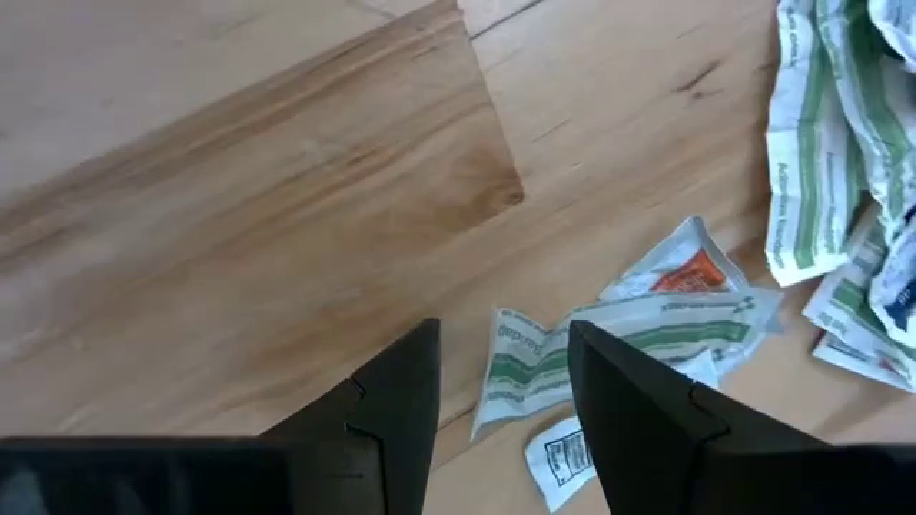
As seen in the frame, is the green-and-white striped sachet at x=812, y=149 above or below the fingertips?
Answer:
Above
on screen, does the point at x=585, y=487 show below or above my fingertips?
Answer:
Below
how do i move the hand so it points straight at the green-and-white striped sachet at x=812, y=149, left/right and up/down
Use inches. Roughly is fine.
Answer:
Right by 3 in, up by 2 in
